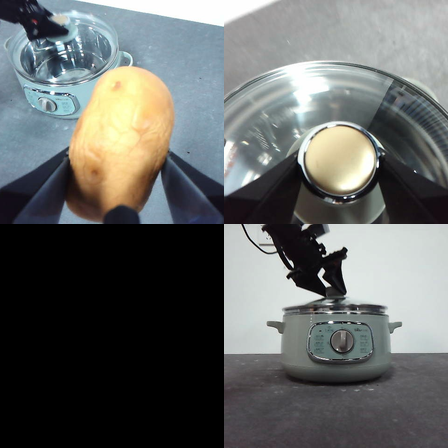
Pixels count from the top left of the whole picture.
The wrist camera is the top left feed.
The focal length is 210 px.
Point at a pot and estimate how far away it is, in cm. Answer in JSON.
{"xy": [61, 70], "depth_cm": 58.3}
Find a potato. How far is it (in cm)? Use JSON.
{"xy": [120, 142], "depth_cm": 9.4}
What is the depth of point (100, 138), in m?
0.095
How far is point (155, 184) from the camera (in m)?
0.435
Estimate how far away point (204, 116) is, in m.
0.531
